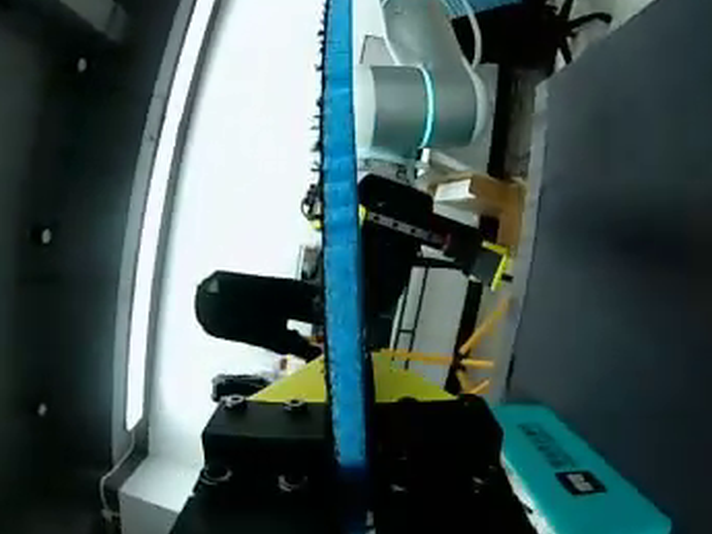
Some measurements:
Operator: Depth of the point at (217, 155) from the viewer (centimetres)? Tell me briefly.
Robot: Relative to the camera, the point at (217, 155) sits at a depth of 317.1 cm.
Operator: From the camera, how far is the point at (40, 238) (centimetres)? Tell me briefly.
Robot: The point at (40, 238) sits 254.1 cm from the camera.
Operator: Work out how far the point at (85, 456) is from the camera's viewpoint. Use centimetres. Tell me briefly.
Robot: The camera is separated from the point at (85, 456) by 311.8 cm.
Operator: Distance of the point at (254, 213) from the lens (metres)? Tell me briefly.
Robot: Looking through the camera, the point at (254, 213) is about 3.213 m away.
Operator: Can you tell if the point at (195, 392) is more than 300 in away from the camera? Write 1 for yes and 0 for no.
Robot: 0
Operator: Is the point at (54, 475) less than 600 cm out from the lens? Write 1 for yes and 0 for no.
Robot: 1
